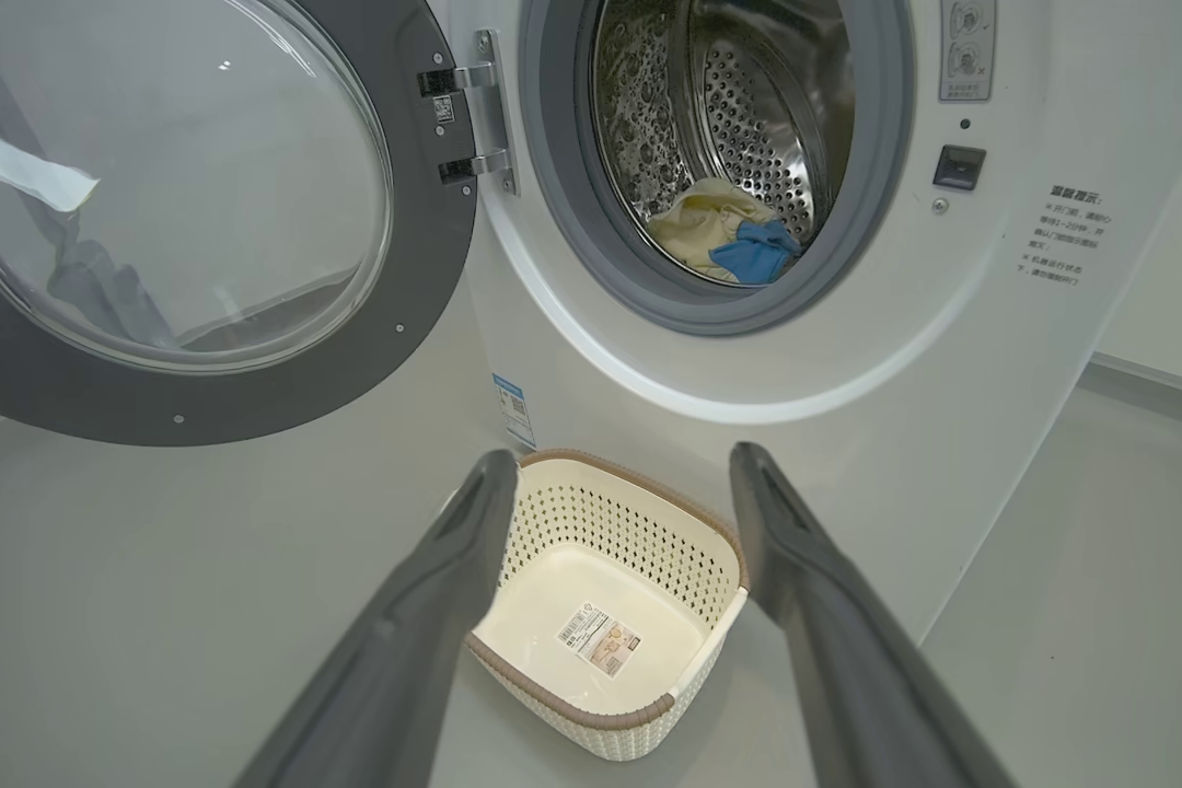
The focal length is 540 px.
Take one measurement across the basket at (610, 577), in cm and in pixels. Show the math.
Physical size ≈ 23.7 cm
Edges: (541, 716), (657, 484)
Size in the image = √((657 - 541)² + (716 - 484)²) = 259 px
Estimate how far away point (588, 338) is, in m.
0.589
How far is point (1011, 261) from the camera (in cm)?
28.3
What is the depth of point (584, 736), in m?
0.403
